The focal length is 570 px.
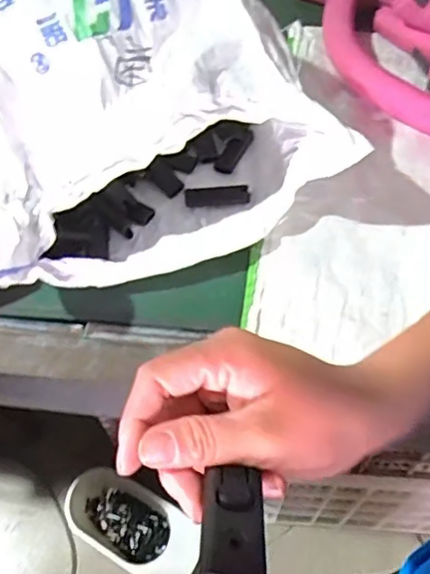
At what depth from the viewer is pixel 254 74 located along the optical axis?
0.589 m

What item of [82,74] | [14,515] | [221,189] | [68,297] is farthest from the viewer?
[14,515]

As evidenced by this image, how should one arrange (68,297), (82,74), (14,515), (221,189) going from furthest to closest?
(14,515), (221,189), (68,297), (82,74)

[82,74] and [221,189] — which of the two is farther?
[221,189]

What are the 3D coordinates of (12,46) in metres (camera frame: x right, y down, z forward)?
(-0.201, -0.239, 0.542)

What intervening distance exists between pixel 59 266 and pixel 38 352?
9.2 centimetres

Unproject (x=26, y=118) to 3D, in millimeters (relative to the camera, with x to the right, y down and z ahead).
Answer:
(-193, -173, 564)

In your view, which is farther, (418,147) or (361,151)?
(418,147)

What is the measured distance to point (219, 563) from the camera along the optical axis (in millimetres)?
235

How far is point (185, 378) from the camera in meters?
0.267

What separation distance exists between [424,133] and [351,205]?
16.8cm

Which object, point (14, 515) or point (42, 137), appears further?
point (14, 515)

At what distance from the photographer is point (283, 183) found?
674mm

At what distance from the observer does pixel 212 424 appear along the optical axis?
0.264 meters

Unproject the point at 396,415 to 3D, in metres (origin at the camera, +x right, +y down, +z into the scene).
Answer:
(0.084, 0.060, 0.276)

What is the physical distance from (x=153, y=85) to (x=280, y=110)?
0.444ft

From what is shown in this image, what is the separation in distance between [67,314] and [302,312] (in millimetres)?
249

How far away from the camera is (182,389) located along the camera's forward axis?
0.267 m

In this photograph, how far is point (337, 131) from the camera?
573mm

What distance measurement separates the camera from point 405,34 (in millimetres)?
833

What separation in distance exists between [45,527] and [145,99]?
102.8 cm

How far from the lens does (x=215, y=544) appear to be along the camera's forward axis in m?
0.240

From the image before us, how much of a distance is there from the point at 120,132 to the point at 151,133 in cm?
3.2
